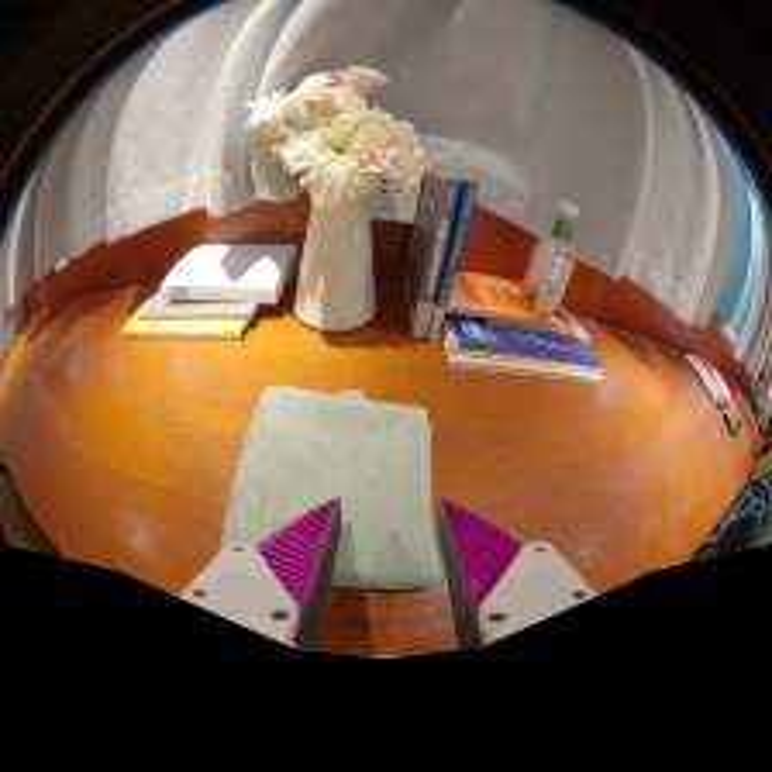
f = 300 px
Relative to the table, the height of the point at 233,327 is 17mm.
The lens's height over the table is 261mm.
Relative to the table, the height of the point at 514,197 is 226mm.
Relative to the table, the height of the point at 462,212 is 199mm.
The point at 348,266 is 98mm above the table.
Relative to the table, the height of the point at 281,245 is 77mm.
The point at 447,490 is 0mm above the table.
